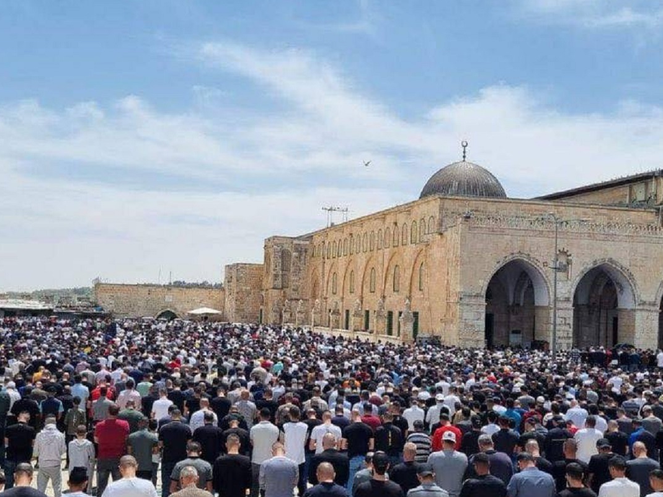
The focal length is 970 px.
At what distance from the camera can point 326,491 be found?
685 centimetres

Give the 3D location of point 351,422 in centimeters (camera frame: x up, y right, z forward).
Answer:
(-188, 21, 1041)

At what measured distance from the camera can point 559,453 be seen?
389 inches

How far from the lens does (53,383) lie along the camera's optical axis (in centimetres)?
1344

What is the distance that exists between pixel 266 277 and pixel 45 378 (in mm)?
53766

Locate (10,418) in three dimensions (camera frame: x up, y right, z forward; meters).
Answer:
(-1.89, -3.57, 10.72)

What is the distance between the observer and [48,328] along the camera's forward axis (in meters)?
37.7

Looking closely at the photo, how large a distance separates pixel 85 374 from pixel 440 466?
869cm

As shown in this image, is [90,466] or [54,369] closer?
[90,466]

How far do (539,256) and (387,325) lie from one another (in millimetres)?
11483

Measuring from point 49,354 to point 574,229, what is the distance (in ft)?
83.6

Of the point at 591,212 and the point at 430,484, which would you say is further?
the point at 591,212

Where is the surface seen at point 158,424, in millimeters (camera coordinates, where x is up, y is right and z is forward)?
(-2028, -1989, 11092)

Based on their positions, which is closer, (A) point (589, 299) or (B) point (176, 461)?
(B) point (176, 461)

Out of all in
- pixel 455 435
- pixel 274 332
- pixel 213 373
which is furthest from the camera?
pixel 274 332

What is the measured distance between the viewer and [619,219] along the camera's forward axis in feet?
150

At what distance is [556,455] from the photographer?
9897 mm

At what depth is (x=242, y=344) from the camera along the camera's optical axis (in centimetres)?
2955

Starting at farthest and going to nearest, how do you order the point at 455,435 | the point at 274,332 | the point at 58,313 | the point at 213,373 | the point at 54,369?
the point at 58,313, the point at 274,332, the point at 213,373, the point at 54,369, the point at 455,435

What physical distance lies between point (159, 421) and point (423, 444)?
3407 mm

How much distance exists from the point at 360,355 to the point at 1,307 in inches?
1941

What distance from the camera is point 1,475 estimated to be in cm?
676

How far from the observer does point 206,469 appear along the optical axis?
7.98m
